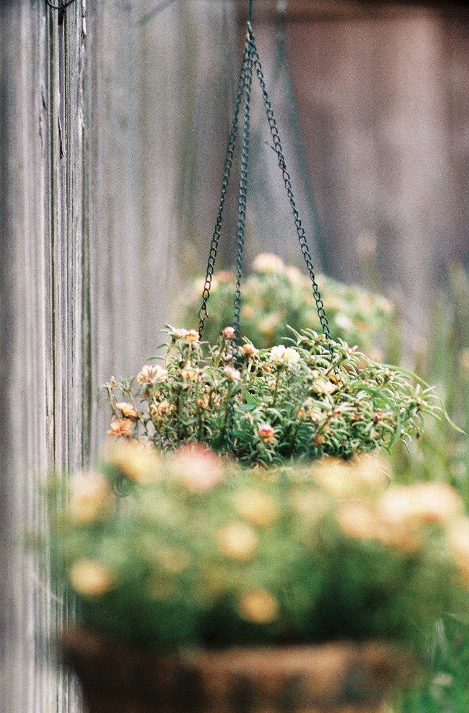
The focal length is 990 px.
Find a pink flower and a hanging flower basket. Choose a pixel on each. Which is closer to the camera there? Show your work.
Pink flower: pixel (197, 467), depth ≈ 72.1 cm
Hanging flower basket: pixel (269, 401), depth ≈ 96.7 cm
Depths: 72.1 < 96.7
Closer to the camera: pink flower
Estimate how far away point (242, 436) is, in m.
0.938
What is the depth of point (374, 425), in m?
0.939
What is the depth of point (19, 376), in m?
0.831
